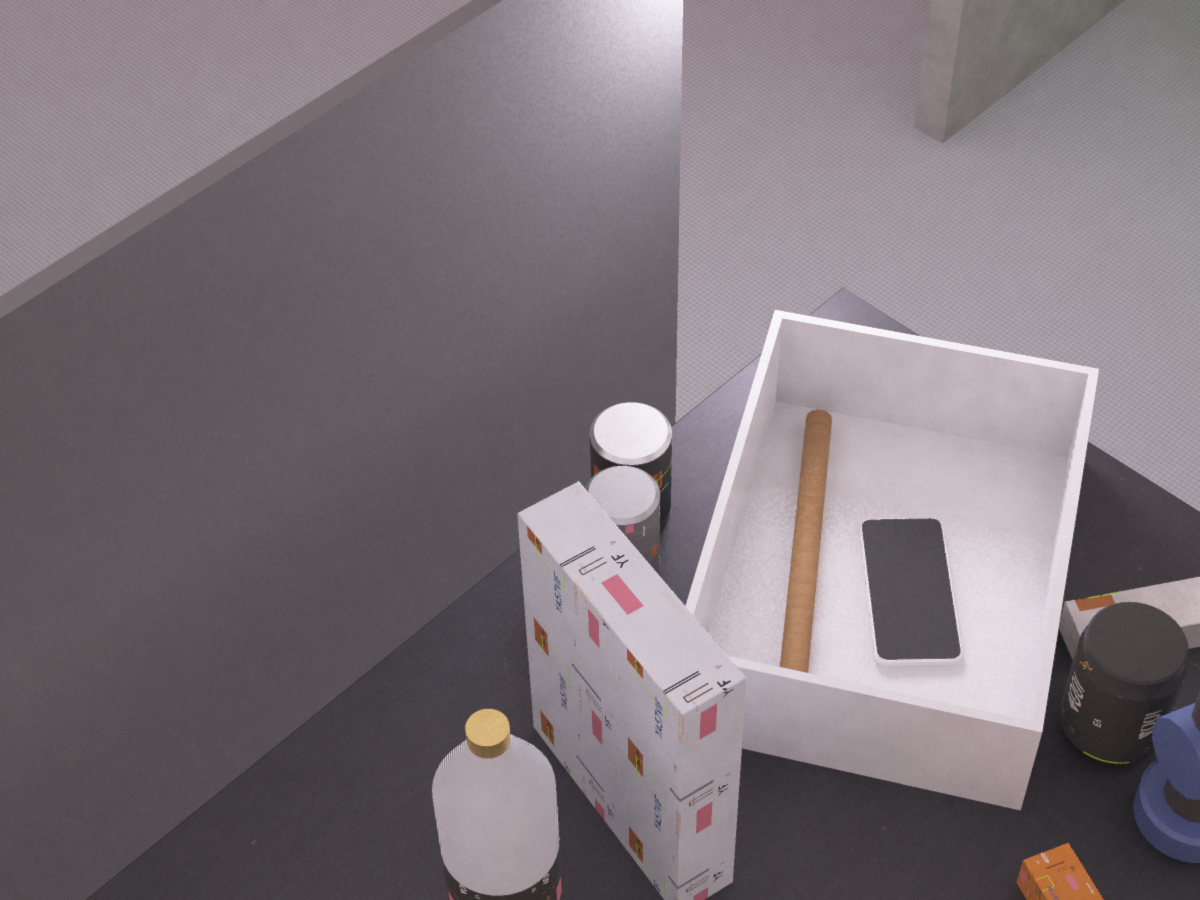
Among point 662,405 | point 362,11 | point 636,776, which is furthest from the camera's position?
point 362,11

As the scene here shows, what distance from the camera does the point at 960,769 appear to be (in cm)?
166.7

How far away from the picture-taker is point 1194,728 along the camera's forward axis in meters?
1.563

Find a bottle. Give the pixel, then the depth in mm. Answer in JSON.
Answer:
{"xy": [497, 816], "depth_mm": 1408}

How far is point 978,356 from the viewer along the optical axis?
1863 mm

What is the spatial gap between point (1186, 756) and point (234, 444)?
2.888 ft

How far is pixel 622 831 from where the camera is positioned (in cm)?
165.7

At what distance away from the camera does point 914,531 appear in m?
1.866

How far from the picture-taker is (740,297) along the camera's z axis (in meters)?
3.125

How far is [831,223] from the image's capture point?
10.591 ft

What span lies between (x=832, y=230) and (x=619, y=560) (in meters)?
1.813

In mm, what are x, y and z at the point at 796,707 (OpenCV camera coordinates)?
(161, 211, 1663)

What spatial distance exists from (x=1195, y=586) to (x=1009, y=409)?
0.242m

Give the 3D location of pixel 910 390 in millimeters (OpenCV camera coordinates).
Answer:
(293, -56, 1920)

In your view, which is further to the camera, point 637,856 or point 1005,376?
point 1005,376

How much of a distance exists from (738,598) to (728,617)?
0.91 inches

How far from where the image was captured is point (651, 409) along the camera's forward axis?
1.836m
